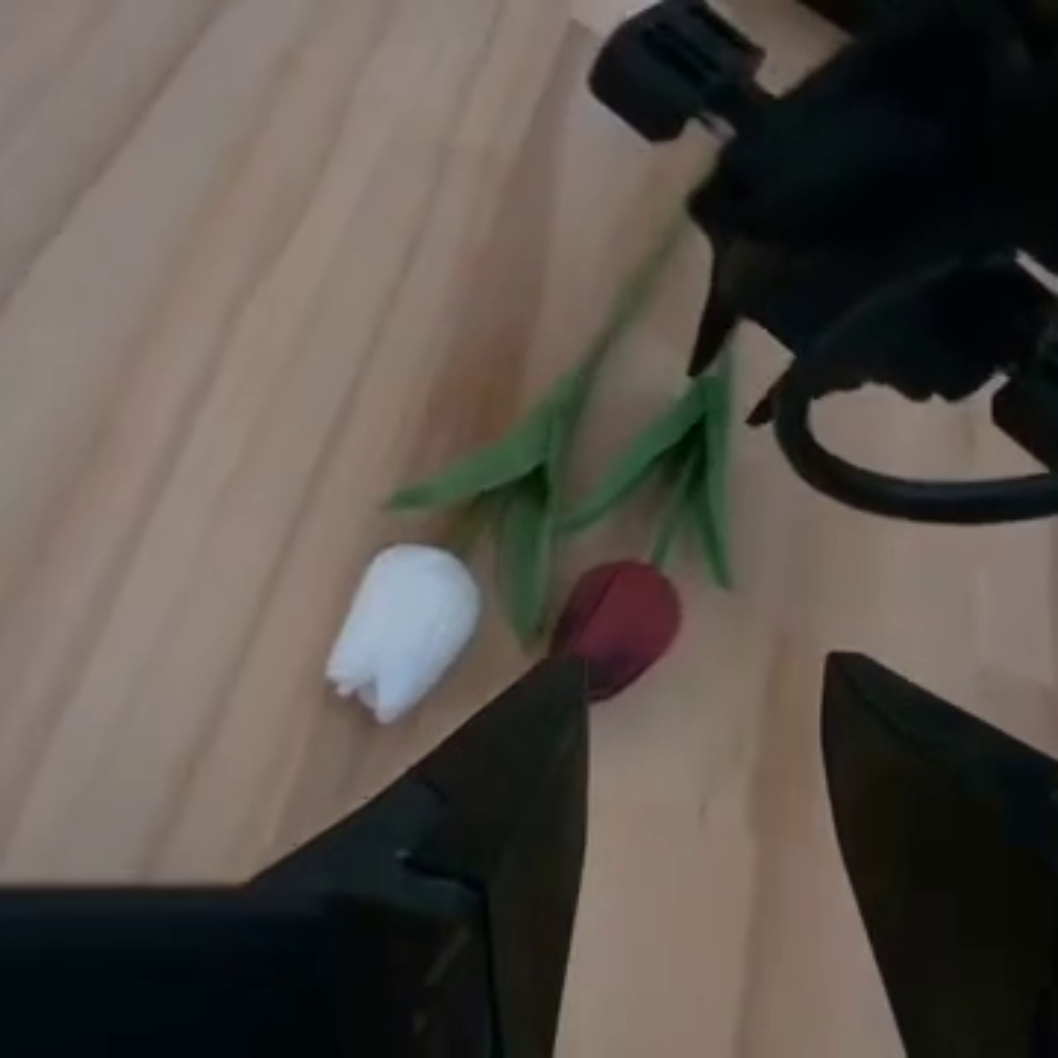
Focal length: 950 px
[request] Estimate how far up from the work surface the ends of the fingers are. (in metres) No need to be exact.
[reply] 0.17 m
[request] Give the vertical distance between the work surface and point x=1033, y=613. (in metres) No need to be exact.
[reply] 0.00 m
